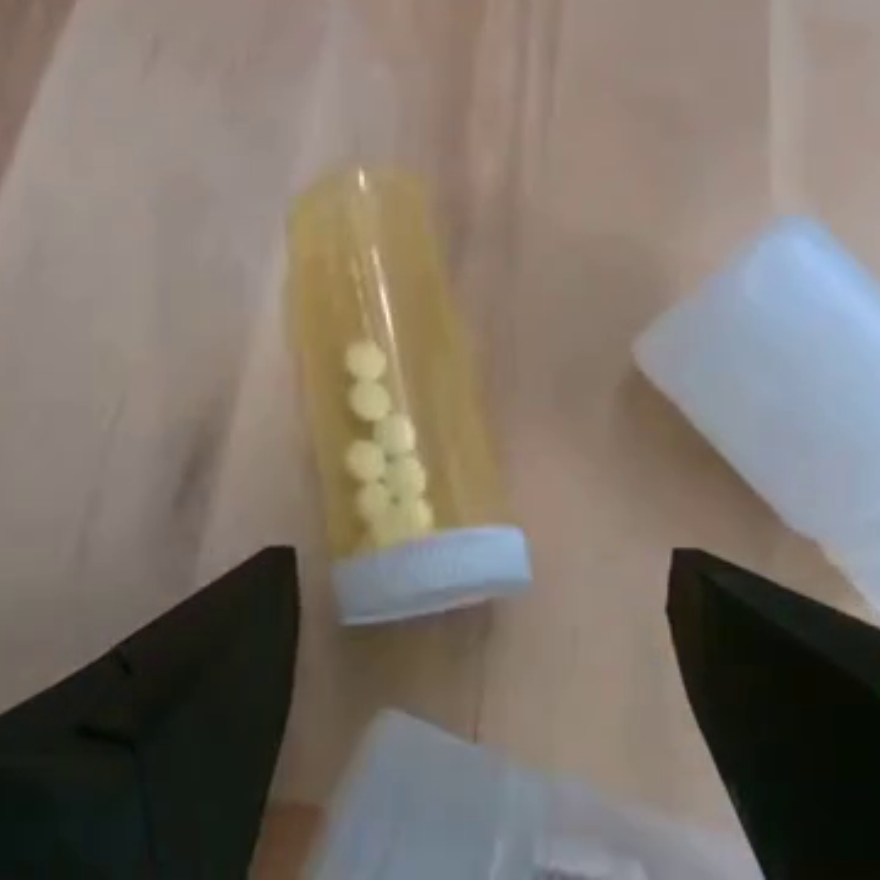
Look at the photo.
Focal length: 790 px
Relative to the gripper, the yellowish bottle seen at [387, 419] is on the left.
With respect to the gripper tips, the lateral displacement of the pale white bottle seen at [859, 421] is 2 inches right.
